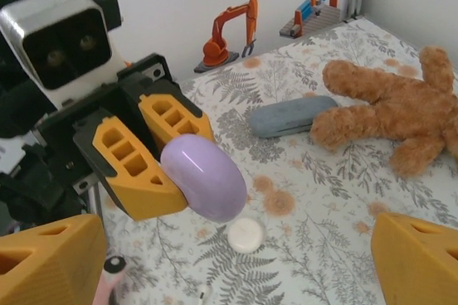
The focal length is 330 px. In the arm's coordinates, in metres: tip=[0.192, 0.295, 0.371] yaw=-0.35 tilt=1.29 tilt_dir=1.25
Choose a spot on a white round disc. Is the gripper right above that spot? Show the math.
White round disc: at (245, 234)
Where the gripper would land: below the picture
Gap right in the picture ≈ -0.026 m
Gap up in the picture ≈ 0.176 m
Picture right, in the arm's axes = (cos(yaw), sin(yaw)) = (cos(-0.35), sin(-0.35)) = (0.939, -0.343)
Picture up, in the arm's axes = (-sin(yaw), cos(yaw)) = (0.343, 0.939)
Move = gap right × picture right + gap up × picture up = -0.026 × (0.939, -0.343) + 0.176 × (0.343, 0.939) = (0.036, 0.174) m
New position = tip + move = (0.192, 0.295) + (0.036, 0.174) = (0.228, 0.469) m
Length of the move = √(0.036² + 0.174²) = 0.178 m
Lined up (within 0.02 m)? 0.178 ≥ 0.02, so no
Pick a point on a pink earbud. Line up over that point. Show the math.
Pink earbud: at (109, 278)
Where the gripper would land: below the picture
Gap right in the picture ≈ -0.192 m
Gap up in the picture ≈ 0.111 m
Picture right, in the arm's axes = (cos(yaw), sin(yaw)) = (cos(-0.35), sin(-0.35)) = (0.939, -0.343)
Picture up, in the arm's axes = (-sin(yaw), cos(yaw)) = (0.343, 0.939)
Move = gap right × picture right + gap up × picture up = -0.192 × (0.939, -0.343) + 0.111 × (0.343, 0.939) = (-0.142, 0.170) m
New position = tip + move = (0.192, 0.295) + (-0.142, 0.170) = (0.050, 0.465) m
Length of the move = √((-0.142)² + 0.170²) = 0.222 m
Lined up already (within 0.02 m)? 0.222 ≥ 0.02, so no
